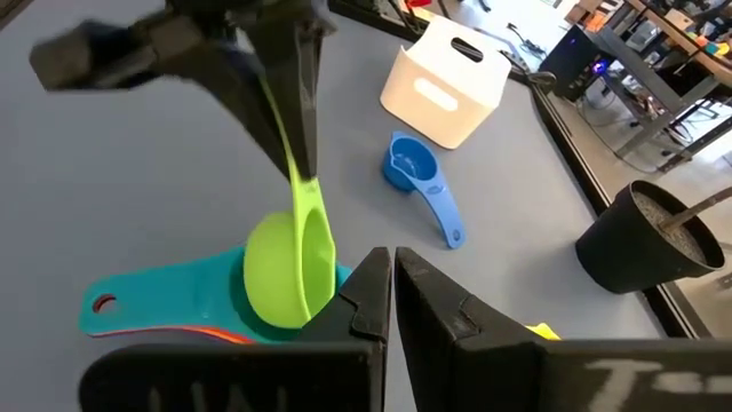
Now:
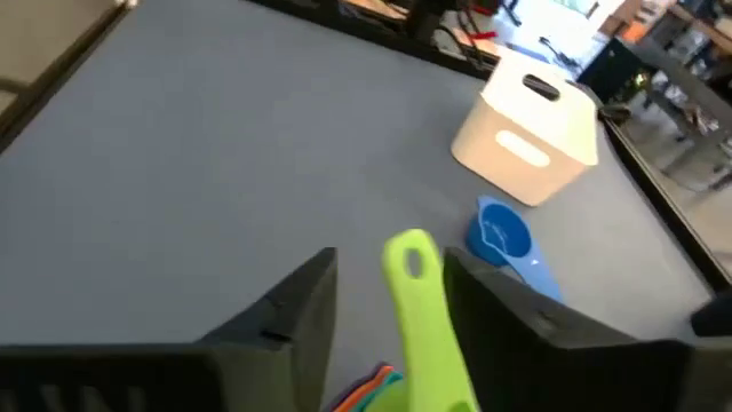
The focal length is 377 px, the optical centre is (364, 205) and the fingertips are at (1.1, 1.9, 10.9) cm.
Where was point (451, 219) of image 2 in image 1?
[371, 151]
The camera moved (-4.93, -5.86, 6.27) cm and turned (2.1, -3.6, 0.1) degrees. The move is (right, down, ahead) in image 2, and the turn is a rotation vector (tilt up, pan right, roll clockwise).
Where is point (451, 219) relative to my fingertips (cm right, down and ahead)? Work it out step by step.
Match in image 1: (371, 151)
Lens distortion: small
Without the rotation = (371, 151) rotated by (-2.1, 3.6, -0.1) degrees = (395, 165)
Disparity in x = 395 − 451 = -56 px
Pixels from centre = 395 − 364 = 31 px
Depth = (focal length × move right − pixels from centre × move ahead) / disparity = (377 × (-4.93) − 31 × 6.27) / (-56) = (-1858.61 − 194.37) / (-56) = -2052.98 / (-56) = 36.7 cm
Right of the camera = (x − centre x) × depth / focal length = (451 − 364) × 36.7 / 377 = 8.5 cm
Down from the camera = (y − centre y) × depth / focal length = (219 − 205) × 36.7 / 377 = 1.4 cm
From the fingertips = (right, down, depth) − fingertips = (8.5, 1.4, 36.7) − (1.1, 1.9, 10.9) = (7.4, -0.5, 25.8) cm
Is that point where the fingertips would close? no
